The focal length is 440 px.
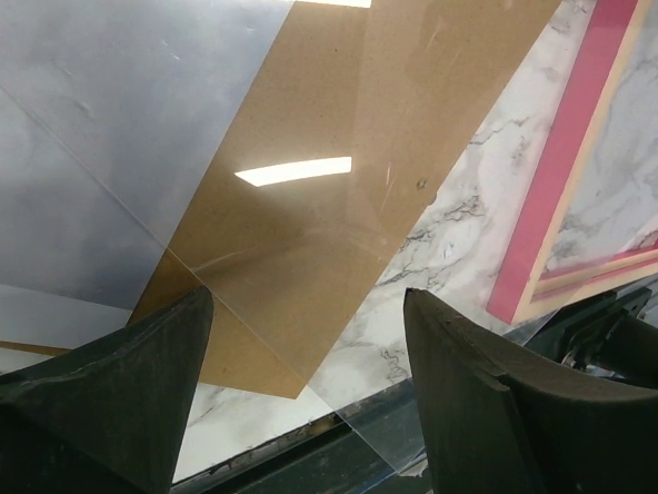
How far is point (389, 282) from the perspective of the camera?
219 millimetres

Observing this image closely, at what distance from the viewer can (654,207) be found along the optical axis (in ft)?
1.381

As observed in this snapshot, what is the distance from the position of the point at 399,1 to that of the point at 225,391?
165mm

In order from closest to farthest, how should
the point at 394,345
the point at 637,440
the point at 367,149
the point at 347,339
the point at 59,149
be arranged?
the point at 637,440
the point at 59,149
the point at 367,149
the point at 347,339
the point at 394,345

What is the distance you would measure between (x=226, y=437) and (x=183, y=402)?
0.270ft

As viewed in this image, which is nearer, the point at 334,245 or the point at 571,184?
the point at 334,245

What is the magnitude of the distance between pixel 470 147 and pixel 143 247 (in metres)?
0.157

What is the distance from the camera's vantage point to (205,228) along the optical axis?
0.470 feet

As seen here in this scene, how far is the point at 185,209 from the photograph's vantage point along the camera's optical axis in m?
0.137

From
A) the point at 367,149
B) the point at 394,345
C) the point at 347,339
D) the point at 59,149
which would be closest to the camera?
the point at 59,149

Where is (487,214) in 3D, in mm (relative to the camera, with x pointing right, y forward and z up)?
(90, 246, 19)

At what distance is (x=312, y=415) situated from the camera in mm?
227

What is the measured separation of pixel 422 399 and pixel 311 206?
7.9cm

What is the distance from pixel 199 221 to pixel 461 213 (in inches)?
5.68

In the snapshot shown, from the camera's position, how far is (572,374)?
0.254 feet

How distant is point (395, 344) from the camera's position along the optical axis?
246 mm

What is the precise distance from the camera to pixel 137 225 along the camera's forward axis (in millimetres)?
130

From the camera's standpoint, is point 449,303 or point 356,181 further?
point 449,303

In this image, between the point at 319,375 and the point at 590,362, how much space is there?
1.295 ft

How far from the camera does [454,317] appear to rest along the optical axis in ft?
0.368

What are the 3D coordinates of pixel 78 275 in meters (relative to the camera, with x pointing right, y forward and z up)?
(-0.074, 0.127, -0.008)

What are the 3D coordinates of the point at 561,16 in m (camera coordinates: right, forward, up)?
(0.115, 0.213, 0.114)

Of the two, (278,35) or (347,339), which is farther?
(347,339)
